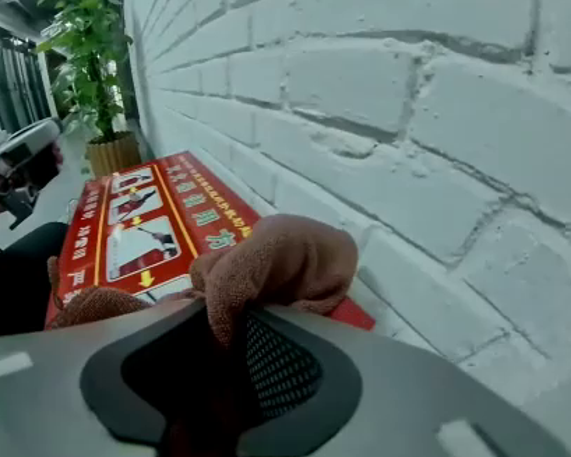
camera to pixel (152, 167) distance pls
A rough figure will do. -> around 11 inches
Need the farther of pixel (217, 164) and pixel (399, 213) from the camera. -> pixel (217, 164)
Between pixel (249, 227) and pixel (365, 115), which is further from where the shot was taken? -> pixel (249, 227)
